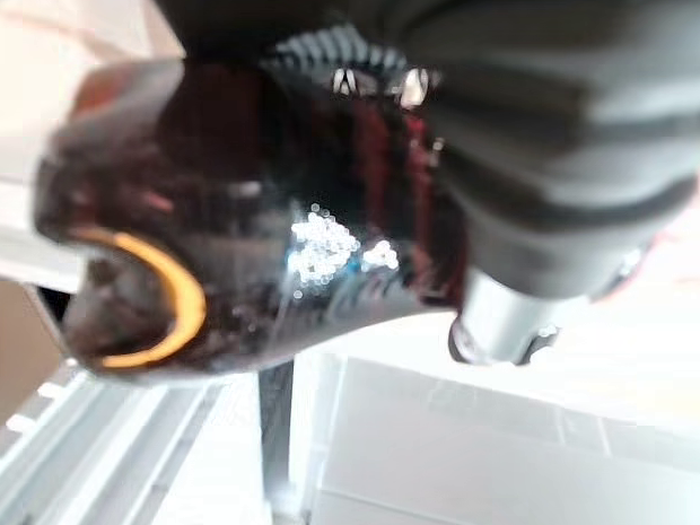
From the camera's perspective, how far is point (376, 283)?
0.310ft

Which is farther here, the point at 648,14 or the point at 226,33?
the point at 226,33

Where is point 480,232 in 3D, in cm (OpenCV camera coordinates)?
(2.6, -0.6, 7.0)

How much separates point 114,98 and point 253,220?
0.034m

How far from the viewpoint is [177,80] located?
2.99 inches

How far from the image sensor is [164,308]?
78 millimetres

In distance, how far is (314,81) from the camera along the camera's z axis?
0.254 ft

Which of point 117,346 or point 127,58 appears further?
point 127,58

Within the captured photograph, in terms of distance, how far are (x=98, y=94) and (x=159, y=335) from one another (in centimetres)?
4.9

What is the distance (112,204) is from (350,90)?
55 millimetres

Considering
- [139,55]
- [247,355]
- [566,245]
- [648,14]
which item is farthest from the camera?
[139,55]

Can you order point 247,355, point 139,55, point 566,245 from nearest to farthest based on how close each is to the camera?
point 566,245, point 247,355, point 139,55

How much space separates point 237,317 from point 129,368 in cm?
2.6

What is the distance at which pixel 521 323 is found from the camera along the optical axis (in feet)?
0.272

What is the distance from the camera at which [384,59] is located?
3.16 inches

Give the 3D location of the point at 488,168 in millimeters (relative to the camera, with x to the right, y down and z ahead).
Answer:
(24, -16, 62)

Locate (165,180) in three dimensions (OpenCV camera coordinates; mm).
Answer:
(-37, -16, 72)

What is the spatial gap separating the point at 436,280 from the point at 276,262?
0.141ft

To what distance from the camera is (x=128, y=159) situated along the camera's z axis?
71 millimetres

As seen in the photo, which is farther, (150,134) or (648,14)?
(150,134)

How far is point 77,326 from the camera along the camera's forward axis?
7.8 centimetres

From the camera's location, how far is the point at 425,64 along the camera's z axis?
2.41 inches

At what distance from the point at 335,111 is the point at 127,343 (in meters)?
0.070
